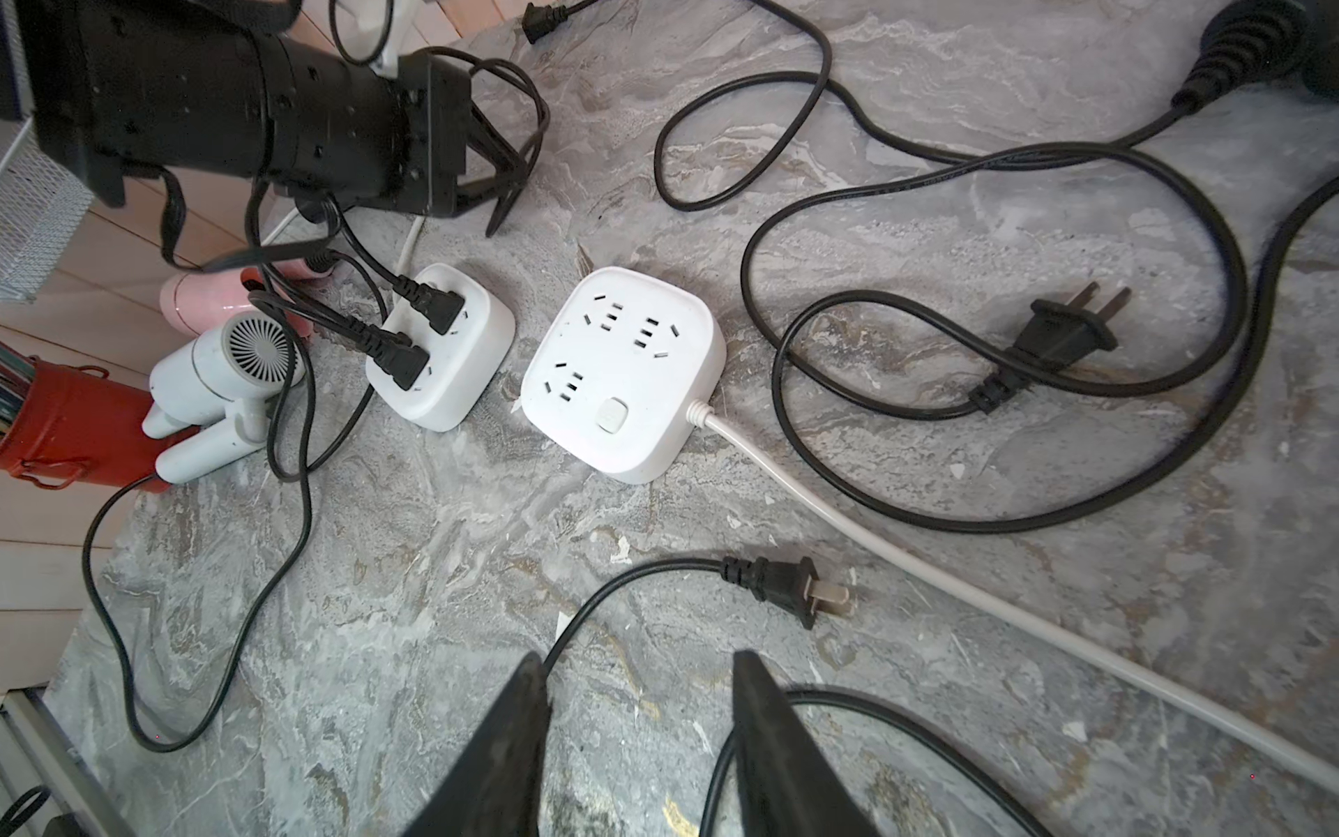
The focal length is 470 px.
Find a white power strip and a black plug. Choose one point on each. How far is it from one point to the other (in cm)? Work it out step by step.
White power strip: at (630, 356), depth ≈ 24.5 cm
Black plug: at (1067, 333), depth ≈ 17.5 cm
Offset in the image plane ≈ 16.6 cm
Depth offset = 24.5 − 17.5 = 7.0 cm
Total distance = √(offset in the image plane² + depth offset²) = √(16.6² + 7.0²) = 18.0 cm
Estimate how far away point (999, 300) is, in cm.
20.8
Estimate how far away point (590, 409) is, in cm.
24.6
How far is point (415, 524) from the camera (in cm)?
31.6
